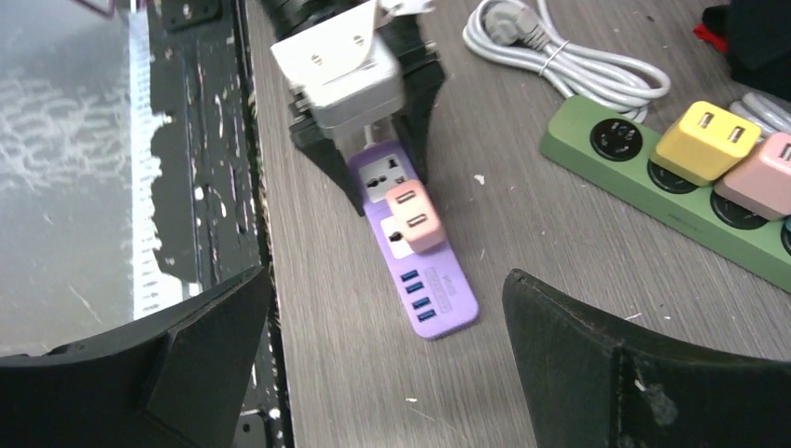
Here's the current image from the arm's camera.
If the robot exchanged the positions of the yellow plug at <713, 137> and the pink plug at <416, 217>, would the pink plug at <416, 217> appear on the left or right of the yellow plug at <713, 137>?
[A] left [B] right
B
Tap the yellow plug at <713, 137> on its side farthest from the pink plug at <416, 217>. Does it scoot right or left as the camera sees it?
[A] right [B] left
B
